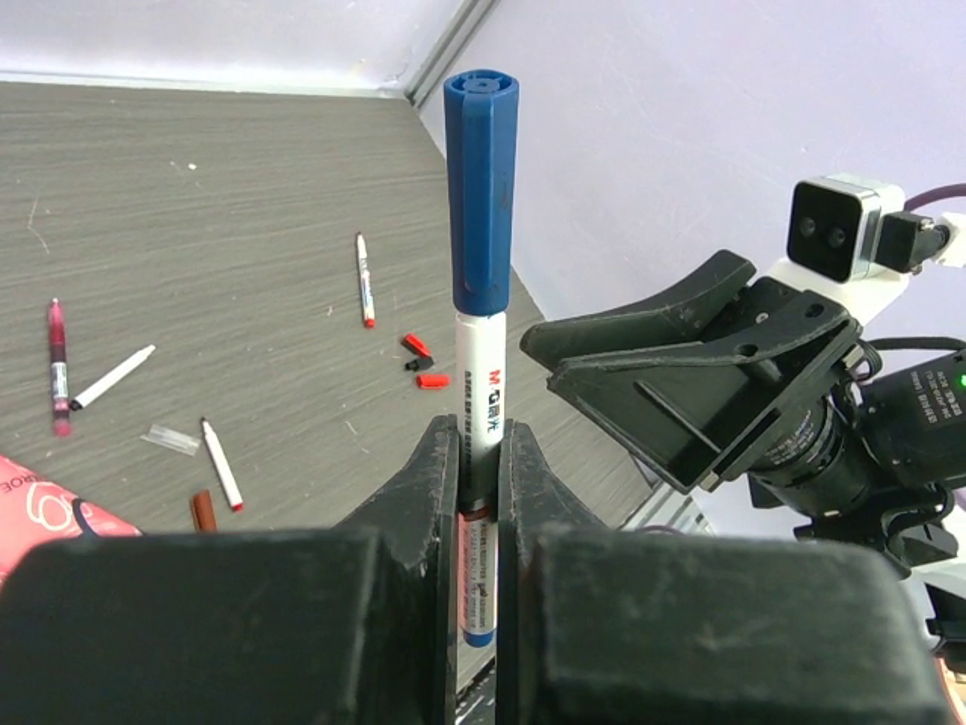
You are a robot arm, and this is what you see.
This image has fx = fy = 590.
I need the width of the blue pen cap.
11 millimeters
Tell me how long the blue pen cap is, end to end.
42 millimeters
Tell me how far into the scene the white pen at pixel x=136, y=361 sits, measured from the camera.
500 millimeters
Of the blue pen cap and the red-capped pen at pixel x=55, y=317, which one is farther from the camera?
The red-capped pen
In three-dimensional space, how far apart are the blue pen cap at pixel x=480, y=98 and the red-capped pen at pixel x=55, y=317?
517 millimeters
